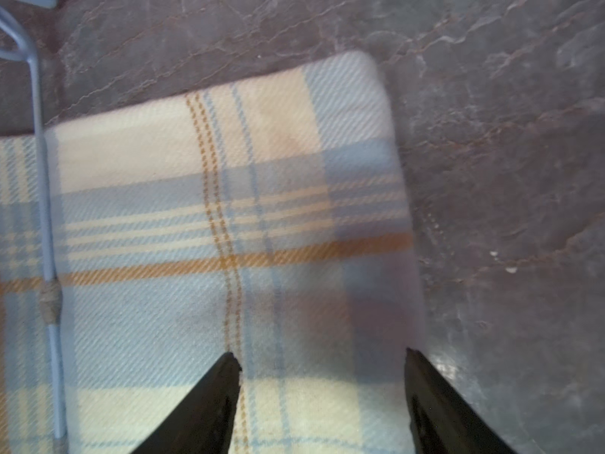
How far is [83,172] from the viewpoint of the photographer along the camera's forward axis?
146 mm

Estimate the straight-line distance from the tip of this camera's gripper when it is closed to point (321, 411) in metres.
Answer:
0.04

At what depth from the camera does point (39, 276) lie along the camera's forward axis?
0.15m

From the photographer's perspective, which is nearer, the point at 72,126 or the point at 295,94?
the point at 295,94

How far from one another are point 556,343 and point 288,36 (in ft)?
0.69

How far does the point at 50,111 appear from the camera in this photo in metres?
0.18

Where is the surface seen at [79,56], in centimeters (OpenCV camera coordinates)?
(-15.1, -10.8, 18.1)

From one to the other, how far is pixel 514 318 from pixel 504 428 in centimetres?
5.0

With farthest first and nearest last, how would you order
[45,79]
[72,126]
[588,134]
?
1. [45,79]
2. [72,126]
3. [588,134]

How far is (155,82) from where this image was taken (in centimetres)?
16.7

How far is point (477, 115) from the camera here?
0.13 metres

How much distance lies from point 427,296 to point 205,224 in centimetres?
12.0

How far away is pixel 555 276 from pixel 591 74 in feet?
0.32

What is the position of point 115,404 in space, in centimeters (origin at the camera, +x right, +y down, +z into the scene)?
(-9.5, 8.4, 13.7)

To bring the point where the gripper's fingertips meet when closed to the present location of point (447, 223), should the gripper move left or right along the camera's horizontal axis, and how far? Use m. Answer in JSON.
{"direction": "right", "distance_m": 0.070}

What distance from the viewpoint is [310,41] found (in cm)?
14.7

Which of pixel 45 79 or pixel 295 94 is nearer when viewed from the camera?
pixel 295 94

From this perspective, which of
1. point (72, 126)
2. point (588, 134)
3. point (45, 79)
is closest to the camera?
point (588, 134)

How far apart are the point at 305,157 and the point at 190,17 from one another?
123 millimetres

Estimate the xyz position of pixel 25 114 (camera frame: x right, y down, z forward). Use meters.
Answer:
(-0.192, -0.073, 0.187)

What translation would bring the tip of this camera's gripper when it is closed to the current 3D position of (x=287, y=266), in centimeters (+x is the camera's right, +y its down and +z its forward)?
(-1.4, -3.0, 3.5)

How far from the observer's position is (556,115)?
12.0cm

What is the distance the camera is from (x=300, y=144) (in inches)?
4.97

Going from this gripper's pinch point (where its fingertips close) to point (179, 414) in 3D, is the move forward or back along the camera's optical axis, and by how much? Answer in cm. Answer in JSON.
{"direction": "back", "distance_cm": 2.6}

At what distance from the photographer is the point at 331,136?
12.6cm
